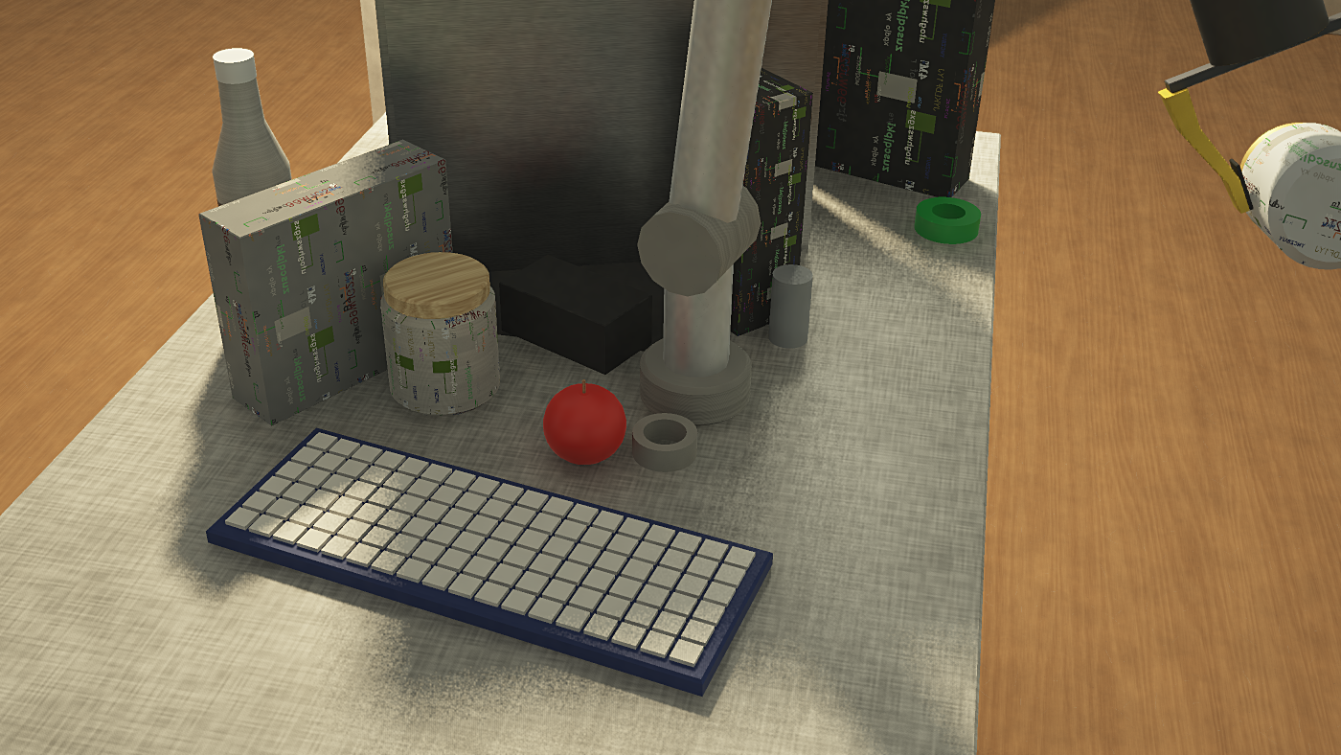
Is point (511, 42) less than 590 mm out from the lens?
No
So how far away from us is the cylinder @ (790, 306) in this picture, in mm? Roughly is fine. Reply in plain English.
Roughly 1160 mm.
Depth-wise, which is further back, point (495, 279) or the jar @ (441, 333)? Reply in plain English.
That would be point (495, 279).
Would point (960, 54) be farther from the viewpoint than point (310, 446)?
Yes
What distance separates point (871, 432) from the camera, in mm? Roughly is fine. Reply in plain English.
1084 mm or so.
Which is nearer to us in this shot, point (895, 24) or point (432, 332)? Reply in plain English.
Point (432, 332) is the nearer one.
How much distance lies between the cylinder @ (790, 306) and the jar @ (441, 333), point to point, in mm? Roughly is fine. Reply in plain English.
They're about 291 mm apart.
